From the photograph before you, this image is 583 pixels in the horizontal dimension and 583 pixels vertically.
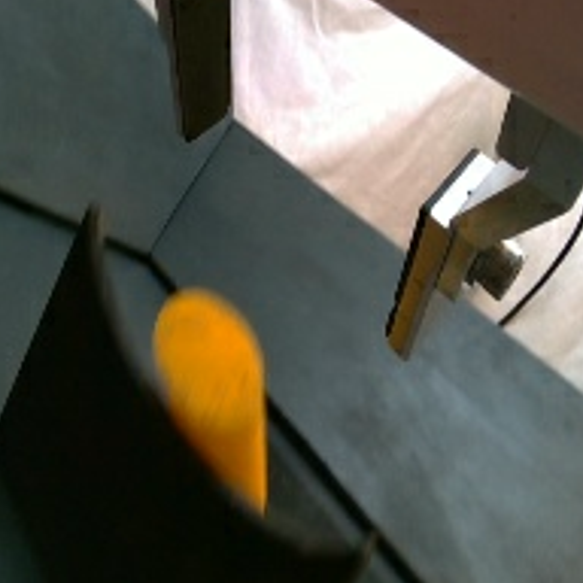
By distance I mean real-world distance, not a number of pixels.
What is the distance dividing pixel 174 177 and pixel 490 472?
1.190ft

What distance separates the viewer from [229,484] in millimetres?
118

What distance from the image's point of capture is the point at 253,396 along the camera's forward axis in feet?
0.400

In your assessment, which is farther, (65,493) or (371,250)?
(371,250)

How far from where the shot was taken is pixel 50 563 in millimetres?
140

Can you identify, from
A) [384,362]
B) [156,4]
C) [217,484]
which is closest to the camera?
[217,484]

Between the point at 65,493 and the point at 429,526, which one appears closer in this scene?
the point at 65,493

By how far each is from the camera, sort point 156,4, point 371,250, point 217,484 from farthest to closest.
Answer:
point 371,250, point 156,4, point 217,484

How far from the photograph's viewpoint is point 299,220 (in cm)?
49.9

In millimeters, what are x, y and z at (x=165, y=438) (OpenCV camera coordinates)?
(-34, 30, 125)

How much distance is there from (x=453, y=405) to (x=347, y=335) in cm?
9.4

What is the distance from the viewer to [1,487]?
153mm

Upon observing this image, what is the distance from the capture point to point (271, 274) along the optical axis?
44.9 centimetres

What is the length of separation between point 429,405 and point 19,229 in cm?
31.9

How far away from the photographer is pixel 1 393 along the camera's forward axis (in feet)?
0.611

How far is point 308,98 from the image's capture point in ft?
2.152

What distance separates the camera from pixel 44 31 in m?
0.379

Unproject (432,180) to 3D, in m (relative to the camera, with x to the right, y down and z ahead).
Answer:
(0.164, -0.097, 0.566)

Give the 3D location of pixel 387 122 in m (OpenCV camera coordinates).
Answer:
(0.116, -0.155, 0.592)

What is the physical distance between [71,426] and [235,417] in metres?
0.061

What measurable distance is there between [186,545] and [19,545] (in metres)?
0.064

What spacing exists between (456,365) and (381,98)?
305mm

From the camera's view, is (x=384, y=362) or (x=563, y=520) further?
(x=384, y=362)
